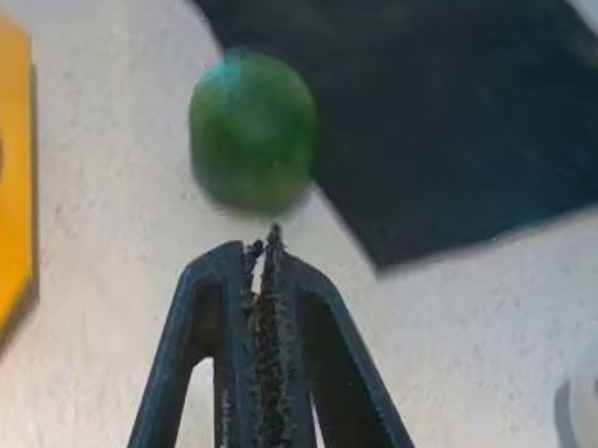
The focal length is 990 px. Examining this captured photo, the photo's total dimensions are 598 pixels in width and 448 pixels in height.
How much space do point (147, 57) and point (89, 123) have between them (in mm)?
69

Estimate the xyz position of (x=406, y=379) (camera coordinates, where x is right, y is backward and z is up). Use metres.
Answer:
(0.046, -0.447, -0.070)

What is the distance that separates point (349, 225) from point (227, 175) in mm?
71

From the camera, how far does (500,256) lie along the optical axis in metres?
0.518

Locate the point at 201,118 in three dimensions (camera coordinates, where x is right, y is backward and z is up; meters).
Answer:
(-0.049, -0.477, 0.050)

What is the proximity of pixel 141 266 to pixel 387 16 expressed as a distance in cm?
27.4

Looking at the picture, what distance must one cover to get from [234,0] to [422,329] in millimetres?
258

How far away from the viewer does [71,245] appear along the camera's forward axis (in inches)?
17.90

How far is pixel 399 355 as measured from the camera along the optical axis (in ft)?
1.495

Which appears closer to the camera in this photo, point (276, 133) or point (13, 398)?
point (13, 398)

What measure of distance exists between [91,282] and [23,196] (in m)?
0.049

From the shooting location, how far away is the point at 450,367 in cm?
45.8

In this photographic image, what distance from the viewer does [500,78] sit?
24.49 inches

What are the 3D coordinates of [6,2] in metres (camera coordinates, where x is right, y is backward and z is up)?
(-0.172, -0.571, 0.130)

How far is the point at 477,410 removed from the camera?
1.460 ft

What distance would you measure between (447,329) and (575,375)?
6.5cm

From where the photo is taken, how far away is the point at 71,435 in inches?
15.14

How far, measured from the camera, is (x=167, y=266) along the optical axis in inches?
18.06

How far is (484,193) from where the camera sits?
1.790 ft
